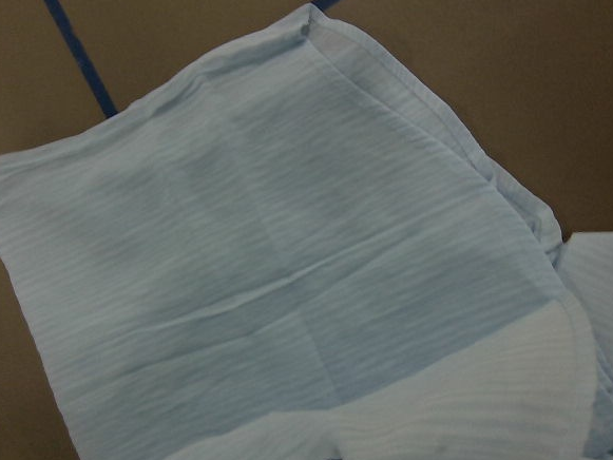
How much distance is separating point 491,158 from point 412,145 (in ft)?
0.153

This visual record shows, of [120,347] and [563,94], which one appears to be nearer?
[563,94]

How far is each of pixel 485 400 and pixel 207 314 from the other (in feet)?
0.637

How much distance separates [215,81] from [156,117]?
4.9 centimetres

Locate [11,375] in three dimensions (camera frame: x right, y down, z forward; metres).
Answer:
(-0.221, 0.108, 0.364)

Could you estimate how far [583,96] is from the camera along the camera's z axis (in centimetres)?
27.7

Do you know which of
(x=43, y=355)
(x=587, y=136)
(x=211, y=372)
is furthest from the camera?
(x=43, y=355)

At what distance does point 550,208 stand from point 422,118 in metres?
0.090

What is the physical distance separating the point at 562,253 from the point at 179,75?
0.866ft

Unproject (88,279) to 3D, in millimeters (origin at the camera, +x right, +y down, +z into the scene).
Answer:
(-157, 35, 351)

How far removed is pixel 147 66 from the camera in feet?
1.097

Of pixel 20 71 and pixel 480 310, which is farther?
pixel 20 71

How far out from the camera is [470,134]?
0.288 metres

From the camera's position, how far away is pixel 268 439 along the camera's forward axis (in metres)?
0.203

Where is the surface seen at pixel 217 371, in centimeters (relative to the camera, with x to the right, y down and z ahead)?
(-5.9, 9.4, 32.6)

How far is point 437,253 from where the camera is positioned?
0.959 ft

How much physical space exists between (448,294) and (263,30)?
204 millimetres

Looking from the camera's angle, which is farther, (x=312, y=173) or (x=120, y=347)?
(x=120, y=347)

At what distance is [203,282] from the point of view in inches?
12.85

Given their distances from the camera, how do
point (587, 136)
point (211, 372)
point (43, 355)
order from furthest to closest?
point (43, 355) > point (211, 372) > point (587, 136)

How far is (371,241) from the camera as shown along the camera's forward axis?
0.300m

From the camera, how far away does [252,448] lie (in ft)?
0.671

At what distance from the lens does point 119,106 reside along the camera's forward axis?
13.37 inches
